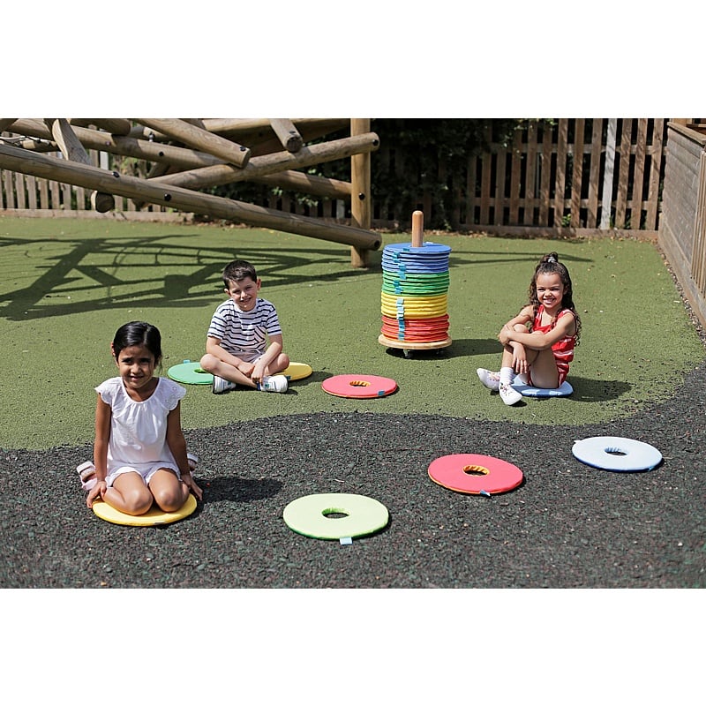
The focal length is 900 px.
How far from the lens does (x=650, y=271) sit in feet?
34.7

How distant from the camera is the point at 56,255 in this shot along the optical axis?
1139 cm

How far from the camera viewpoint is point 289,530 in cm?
392

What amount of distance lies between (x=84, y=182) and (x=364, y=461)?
16.9ft

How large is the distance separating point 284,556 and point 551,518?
4.02ft

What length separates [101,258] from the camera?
11.3 m

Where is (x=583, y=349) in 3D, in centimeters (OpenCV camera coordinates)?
(182, -2, 707)

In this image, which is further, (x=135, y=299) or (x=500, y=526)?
(x=135, y=299)

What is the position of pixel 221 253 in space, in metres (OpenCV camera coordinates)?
(-1.69, -1.28, 11.59)

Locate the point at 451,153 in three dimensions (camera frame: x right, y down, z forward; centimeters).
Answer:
(147, -298, 1345)

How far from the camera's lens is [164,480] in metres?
4.09

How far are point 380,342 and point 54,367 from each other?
2432mm

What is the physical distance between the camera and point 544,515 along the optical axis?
4.07 metres

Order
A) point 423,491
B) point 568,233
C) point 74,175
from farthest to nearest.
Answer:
point 568,233, point 74,175, point 423,491

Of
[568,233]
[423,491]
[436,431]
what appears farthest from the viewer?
[568,233]

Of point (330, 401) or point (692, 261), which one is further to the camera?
point (692, 261)

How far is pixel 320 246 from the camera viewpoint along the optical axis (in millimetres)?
12305

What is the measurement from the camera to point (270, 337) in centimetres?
614

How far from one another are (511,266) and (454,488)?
275 inches

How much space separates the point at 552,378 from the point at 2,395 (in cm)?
360

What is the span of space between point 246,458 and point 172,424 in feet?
2.22

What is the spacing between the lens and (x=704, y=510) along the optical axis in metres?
4.08

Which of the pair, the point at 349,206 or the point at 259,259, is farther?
the point at 349,206
